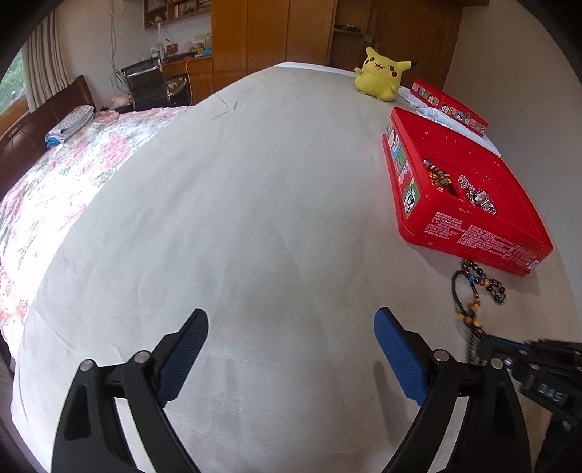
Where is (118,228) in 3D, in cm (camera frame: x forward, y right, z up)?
(18.6, -18.4, 2.1)

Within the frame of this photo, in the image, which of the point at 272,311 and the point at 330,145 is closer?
the point at 272,311

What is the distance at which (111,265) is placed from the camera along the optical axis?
0.160m

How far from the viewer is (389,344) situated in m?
0.091

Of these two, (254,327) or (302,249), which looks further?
(302,249)

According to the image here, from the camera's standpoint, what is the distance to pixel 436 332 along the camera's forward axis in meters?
0.149

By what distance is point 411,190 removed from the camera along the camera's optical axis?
0.191 meters

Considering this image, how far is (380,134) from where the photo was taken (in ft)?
1.117

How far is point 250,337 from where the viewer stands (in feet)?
0.466

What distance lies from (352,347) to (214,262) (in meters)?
0.124

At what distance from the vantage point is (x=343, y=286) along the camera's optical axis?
170mm

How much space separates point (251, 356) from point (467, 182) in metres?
0.401

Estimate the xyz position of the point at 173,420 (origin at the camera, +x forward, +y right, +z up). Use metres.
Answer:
(0.100, -0.078, -0.115)

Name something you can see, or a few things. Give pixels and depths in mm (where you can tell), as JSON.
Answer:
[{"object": "necklace", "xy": [479, 284]}, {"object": "box lid", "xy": [449, 102], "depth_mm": 441}, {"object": "yellow Pikachu plush", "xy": [380, 73], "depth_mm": 427}, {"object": "floral quilt", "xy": [73, 174]}]

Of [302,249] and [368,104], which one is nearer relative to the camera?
[302,249]

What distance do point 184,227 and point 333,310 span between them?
14.9cm

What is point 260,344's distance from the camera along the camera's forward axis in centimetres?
14.0

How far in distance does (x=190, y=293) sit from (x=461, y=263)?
26.6cm
